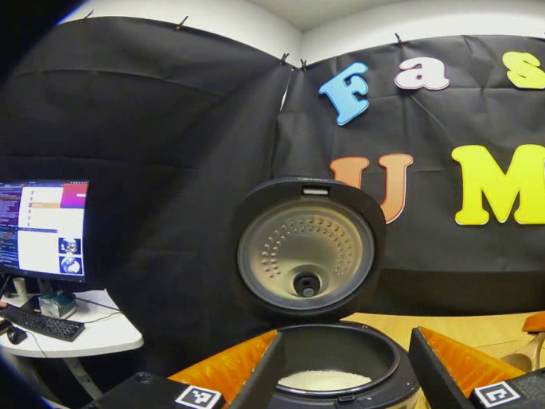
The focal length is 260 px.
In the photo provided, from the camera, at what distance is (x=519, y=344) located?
10.94 inches

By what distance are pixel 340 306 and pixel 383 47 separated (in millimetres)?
1183

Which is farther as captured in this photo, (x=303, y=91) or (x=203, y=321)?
(x=303, y=91)

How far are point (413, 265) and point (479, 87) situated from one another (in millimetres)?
760

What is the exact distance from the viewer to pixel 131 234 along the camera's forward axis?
2.572ft

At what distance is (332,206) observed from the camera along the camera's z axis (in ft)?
0.98

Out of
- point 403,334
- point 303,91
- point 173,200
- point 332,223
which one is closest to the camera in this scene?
point 332,223

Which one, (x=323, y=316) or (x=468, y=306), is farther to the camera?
(x=468, y=306)

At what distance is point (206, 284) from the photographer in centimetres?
90.5

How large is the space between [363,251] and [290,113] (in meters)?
0.96

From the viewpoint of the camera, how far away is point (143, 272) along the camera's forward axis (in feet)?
2.61

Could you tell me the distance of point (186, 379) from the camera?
0.08m

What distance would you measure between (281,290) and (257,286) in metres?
0.04

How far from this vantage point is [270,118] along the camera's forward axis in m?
1.12

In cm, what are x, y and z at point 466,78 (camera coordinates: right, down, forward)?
(63.3, -55.5, 60.4)

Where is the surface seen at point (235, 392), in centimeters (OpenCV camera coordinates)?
(-2.3, 8.3, 7.5)

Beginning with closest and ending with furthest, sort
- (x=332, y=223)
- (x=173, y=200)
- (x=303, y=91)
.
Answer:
(x=332, y=223), (x=173, y=200), (x=303, y=91)

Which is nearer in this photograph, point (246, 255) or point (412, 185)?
point (246, 255)

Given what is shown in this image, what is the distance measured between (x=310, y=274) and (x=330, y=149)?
73.3cm

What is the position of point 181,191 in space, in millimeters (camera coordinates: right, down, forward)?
(-339, -59, 888)

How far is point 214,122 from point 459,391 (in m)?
1.06

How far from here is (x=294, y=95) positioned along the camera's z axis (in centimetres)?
113.3

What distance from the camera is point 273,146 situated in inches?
43.75
